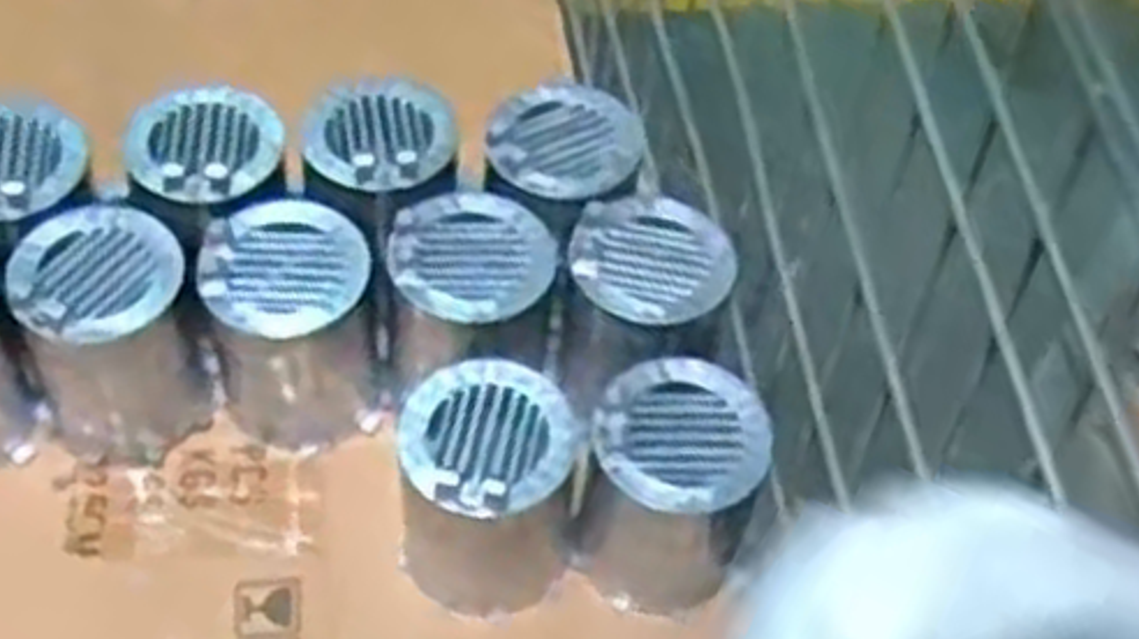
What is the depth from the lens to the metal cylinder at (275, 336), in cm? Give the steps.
Opposite edges: (286, 197), (286, 447)
Actual span across the view ≈ 13.7 cm
Span in pixels = 447 - 197 = 250 px
Focal length ≈ 1630 px
Depth = focal length · actual span / span in pixels = 1630 · 13.7 / 250 = 89.3 cm
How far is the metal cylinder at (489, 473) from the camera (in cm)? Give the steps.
Opposite edges: (489, 358), (489, 615)
Actual span across the view ≈ 13.3 cm
Span in pixels = 615 - 358 = 257 px
Depth = focal length · actual span / span in pixels = 1630 · 13.3 / 257 = 84.4 cm
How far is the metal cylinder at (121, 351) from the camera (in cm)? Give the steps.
Opposite edges: (61, 212), (160, 460)
Actual span across the view ≈ 14.4 cm
Span in pixels = √((160 - 61)² + (460 - 212)²) = 267 px
Depth = focal length · actual span / span in pixels = 1630 · 14.4 / 267 = 87.9 cm
